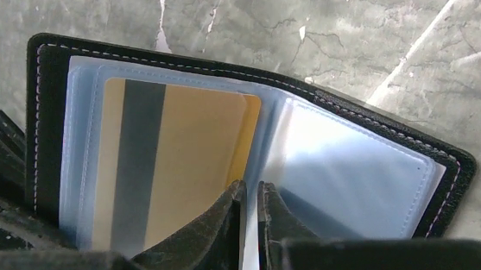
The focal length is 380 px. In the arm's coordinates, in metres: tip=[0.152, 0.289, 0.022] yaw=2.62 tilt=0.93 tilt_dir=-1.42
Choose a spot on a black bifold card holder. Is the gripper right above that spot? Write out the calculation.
Black bifold card holder: at (156, 125)
Going straight down, the gripper lands at: (275, 183)
Offset right in the picture ≈ -0.016 m
Offset up in the picture ≈ 0.029 m
Picture right, in the arm's axes = (cos(yaw), sin(yaw)) = (cos(2.62), sin(2.62)) = (-0.867, 0.498)
Picture up, in the arm's axes = (-sin(yaw), cos(yaw)) = (-0.498, -0.867)
Move = offset right × picture right + offset up × picture up = -0.016 × (-0.867, 0.498) + 0.029 × (-0.498, -0.867) = (-0.001, -0.033) m
New position = tip + move = (0.152, 0.289) + (-0.001, -0.033) = (0.151, 0.256) m
Length of the move = √((-0.001)² + (-0.033)²) = 0.033 m
Lined up (within 0.02 m)? 0.033 ≥ 0.02, so no
